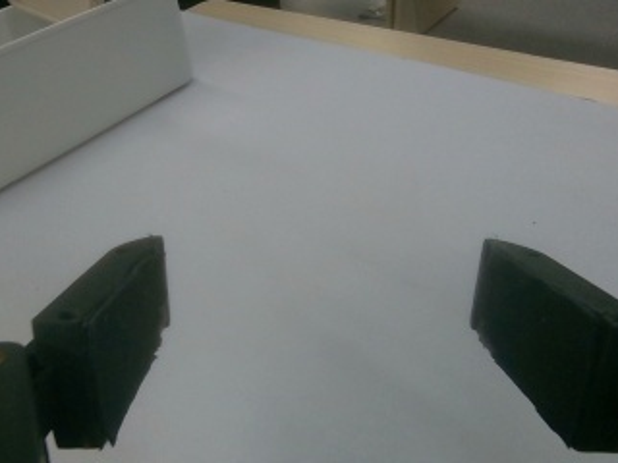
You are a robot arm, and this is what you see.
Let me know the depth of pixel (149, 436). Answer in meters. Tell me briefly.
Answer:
Seen from the camera, pixel (149, 436) lies at a depth of 0.183 m.
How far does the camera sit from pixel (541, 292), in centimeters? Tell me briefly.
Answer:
From where the picture was taken, pixel (541, 292) is about 7.8 cm away.
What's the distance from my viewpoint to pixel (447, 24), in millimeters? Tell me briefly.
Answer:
Looking through the camera, pixel (447, 24) is about 1979 mm away.
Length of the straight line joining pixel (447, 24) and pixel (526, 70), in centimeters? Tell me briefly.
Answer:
A straight line from pixel (447, 24) to pixel (526, 70) would be 184.9 cm long.
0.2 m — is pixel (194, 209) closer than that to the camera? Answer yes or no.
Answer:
No
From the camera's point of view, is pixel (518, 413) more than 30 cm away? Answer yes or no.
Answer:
No
